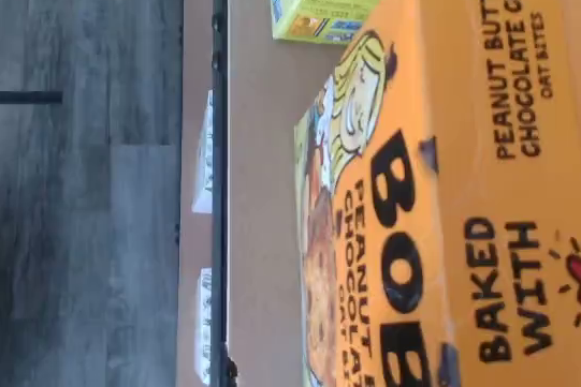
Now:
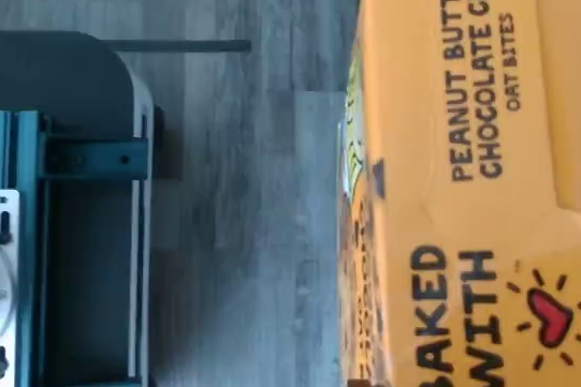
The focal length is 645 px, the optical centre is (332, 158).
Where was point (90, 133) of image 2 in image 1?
out of view
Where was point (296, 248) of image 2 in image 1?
[109, 313]
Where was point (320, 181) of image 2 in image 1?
[138, 239]
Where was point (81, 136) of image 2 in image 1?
out of view
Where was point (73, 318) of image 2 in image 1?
out of view
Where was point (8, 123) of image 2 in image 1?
out of view
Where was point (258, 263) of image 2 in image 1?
[63, 333]
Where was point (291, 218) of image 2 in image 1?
[103, 280]
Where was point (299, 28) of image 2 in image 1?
[117, 80]
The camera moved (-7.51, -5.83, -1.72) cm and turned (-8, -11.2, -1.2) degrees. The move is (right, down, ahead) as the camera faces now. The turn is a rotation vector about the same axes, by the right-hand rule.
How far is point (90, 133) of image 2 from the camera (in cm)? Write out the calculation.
Same point in image 1: out of view, so can't triangulate
Depth ≈ 68.3 cm
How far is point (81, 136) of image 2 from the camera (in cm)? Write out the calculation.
Same point in image 1: out of view, so can't triangulate
Depth ≈ 67.8 cm
